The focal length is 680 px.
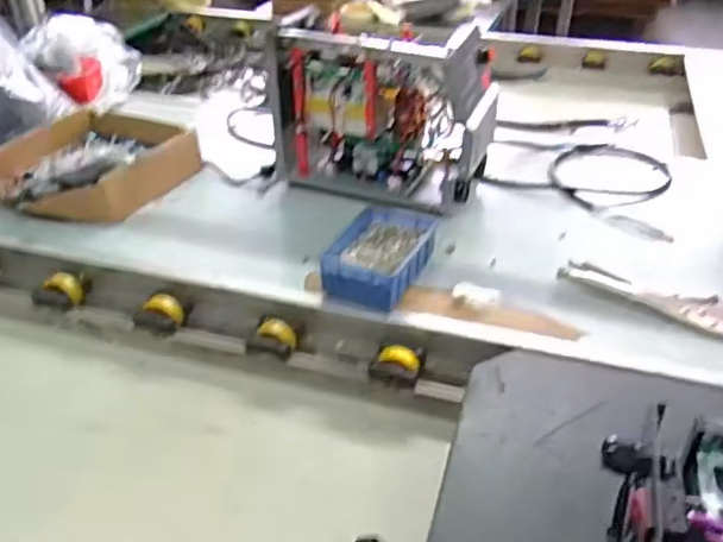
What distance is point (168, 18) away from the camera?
1813 millimetres

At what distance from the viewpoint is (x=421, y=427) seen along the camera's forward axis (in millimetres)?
697

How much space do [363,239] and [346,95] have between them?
21.5 centimetres

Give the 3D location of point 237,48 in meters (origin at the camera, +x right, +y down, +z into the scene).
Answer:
(-0.322, -0.579, 1.754)

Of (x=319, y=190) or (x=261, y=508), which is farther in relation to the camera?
(x=319, y=190)

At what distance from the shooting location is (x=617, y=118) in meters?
1.432

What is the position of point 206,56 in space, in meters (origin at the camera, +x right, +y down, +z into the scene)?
(-0.396, -0.548, 1.725)

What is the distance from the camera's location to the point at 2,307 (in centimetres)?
86.5

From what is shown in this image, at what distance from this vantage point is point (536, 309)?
0.773 m

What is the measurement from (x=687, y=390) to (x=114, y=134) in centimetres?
93.6

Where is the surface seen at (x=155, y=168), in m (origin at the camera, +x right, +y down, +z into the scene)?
(-0.292, -0.146, 0.957)

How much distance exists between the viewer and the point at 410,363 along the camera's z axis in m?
0.728

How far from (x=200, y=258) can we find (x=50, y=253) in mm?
201

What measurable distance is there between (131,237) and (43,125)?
0.288 meters

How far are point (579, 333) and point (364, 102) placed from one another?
0.416 metres

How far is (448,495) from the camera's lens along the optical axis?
1.848ft

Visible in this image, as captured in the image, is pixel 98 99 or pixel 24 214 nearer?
pixel 24 214

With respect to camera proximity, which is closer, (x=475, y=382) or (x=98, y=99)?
(x=475, y=382)

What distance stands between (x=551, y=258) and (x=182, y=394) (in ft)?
1.560

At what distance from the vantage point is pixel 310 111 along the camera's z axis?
3.119ft

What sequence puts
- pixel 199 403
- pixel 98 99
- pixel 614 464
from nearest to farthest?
pixel 614 464 < pixel 199 403 < pixel 98 99

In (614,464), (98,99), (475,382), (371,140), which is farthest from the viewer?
(98,99)

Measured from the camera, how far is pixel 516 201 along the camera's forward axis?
994 mm
